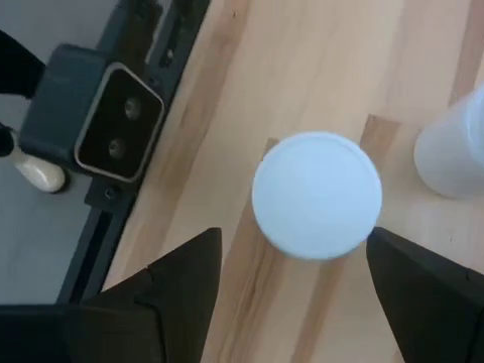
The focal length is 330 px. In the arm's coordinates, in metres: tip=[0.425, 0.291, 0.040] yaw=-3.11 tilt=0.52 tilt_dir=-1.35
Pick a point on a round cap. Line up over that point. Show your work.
Round cap: at (318, 186)
Going straight down, the gripper lands at: (295, 238)
Error right in the picture ~ 0.006 m
Error up in the picture ~ 0.015 m
Picture right, in the arm's axes = (cos(yaw), sin(yaw)) = (cos(-3.11), sin(-3.11)) = (-1.000, -0.032)
Picture up, in the arm's axes = (-sin(yaw), cos(yaw)) = (0.032, -1.000)
Move = error right * picture right + error up * picture up = 0.006 * (-1.000, -0.032) + 0.015 * (0.032, -1.000) = (-0.006, -0.015) m
Target = tip + move = (0.425, 0.291) + (-0.006, -0.015) = (0.419, 0.276) m
Length of the move = sqrt((-0.006)**2 + (-0.015)**2) = 0.016 m
Lined up before moving (within 0.02 m)? 0.016 < 0.02, so yes
